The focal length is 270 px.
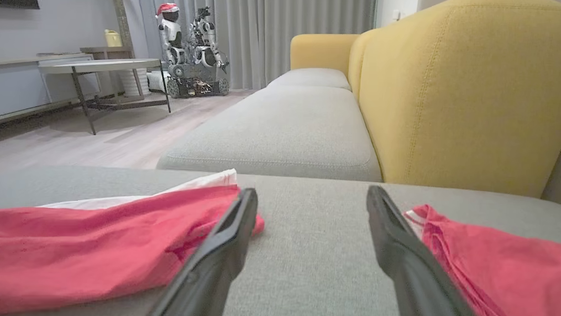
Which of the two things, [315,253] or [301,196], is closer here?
[315,253]

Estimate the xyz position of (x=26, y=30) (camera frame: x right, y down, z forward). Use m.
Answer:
(-2.074, -1.043, 2.385)

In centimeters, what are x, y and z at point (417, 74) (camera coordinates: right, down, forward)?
(25.3, -15.5, 49.1)

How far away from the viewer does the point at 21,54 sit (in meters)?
2.36

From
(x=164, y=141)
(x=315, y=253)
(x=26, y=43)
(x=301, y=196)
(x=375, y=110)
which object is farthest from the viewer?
(x=26, y=43)

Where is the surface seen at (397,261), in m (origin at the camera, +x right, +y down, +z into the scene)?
(0.034, 0.030, 0.075)

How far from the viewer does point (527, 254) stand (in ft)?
0.69

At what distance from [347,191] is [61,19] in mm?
3376

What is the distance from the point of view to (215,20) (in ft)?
12.08

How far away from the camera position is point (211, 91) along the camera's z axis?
3.40 metres

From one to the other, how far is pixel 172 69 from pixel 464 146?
3.32m

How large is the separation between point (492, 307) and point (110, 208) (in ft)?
1.21

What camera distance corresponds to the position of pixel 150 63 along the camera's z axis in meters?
2.20

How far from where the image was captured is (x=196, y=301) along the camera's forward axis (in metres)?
0.07

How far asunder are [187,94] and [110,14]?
1179 millimetres

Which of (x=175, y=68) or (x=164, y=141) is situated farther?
(x=175, y=68)

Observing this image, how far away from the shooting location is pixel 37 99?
2.19m

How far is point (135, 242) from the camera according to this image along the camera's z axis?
0.903ft

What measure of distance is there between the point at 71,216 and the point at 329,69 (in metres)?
2.58

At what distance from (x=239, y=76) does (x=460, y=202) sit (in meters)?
3.78

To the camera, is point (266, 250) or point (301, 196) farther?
point (301, 196)

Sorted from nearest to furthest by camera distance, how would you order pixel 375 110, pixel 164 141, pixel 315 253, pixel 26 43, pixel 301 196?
pixel 315 253, pixel 301 196, pixel 375 110, pixel 164 141, pixel 26 43

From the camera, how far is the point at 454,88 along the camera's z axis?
0.45 meters
